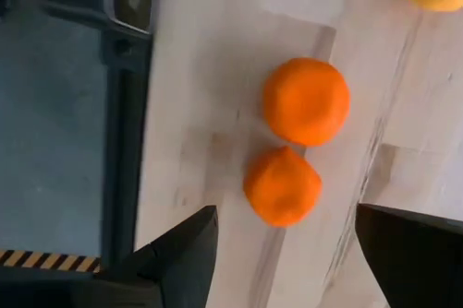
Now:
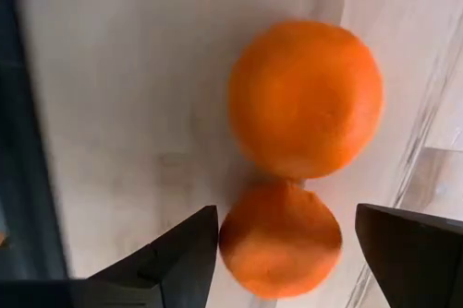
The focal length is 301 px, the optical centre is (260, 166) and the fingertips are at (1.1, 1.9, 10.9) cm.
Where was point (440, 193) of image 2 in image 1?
[394, 176]
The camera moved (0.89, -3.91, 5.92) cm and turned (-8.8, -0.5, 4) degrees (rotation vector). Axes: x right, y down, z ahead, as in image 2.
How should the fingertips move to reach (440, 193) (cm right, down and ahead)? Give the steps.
Match in image 1: (394, 176)
Lens distortion: small
Corrected for the turn = (394, 176) rotated by (8.8, 0.5, -4) degrees = (397, 120)
Disparity in y = 120 - 193 = -73 px
Pixels from centre = 120 - 166 = -46 px
Depth = (focal length × move down - pixels from centre × move ahead) / disparity = (301 × (-3.91) - (-46) × 5.92) / (-73) = (-1176.91 - (-272.32)) / (-73) = -904.59 / (-73) = 12.4 cm
Right of the camera = (x - centre x) × depth / focal length = (440 - 260) × 12.4 / 301 = 7.4 cm
Down from the camera = (y - centre y) × depth / focal length = (193 - 166) × 12.4 / 301 = 1.1 cm
From the fingertips = (right, down, depth) - fingertips = (7.4, 1.1, 12.4) - (1.1, 1.9, 10.9) = (6.3, -0.8, 1.5) cm
If I closed now, would that point be between the fingertips? no
